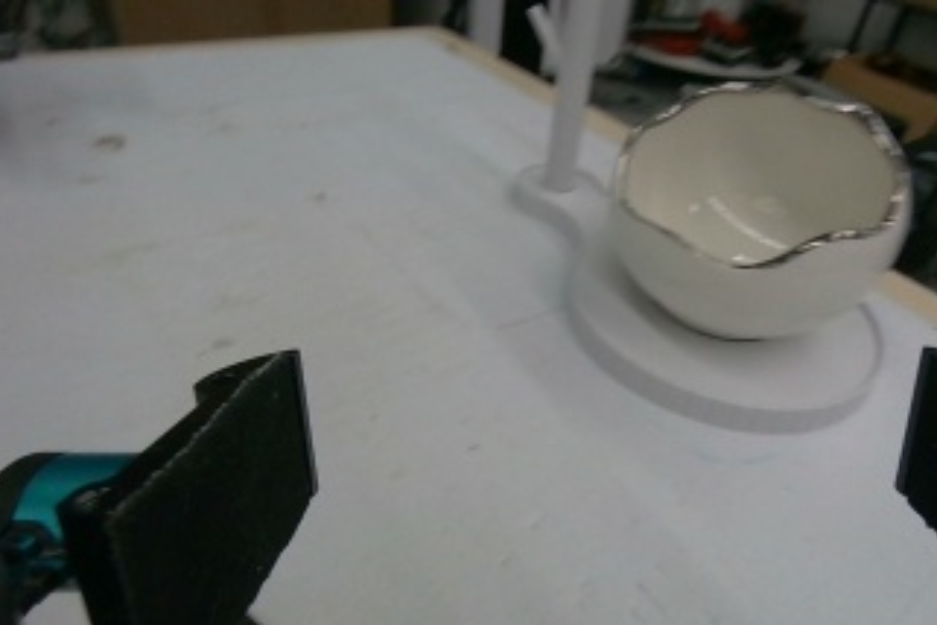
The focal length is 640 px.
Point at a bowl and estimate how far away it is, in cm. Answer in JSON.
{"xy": [751, 217], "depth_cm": 34.3}
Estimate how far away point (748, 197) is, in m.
0.342
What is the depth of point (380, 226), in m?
0.383
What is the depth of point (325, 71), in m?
0.582
